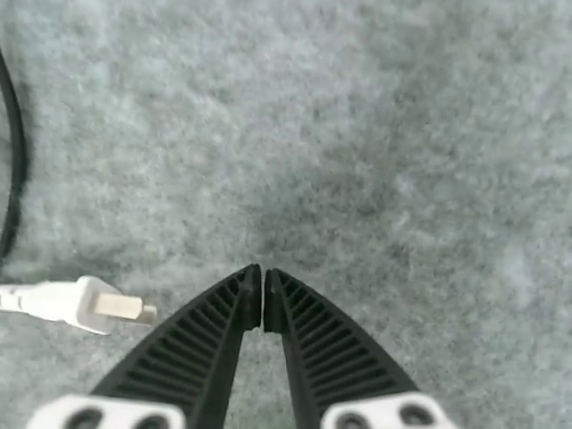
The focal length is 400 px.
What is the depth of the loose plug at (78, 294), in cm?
12.0
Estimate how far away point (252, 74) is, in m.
0.13
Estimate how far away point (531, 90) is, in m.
0.14
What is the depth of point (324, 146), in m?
0.14
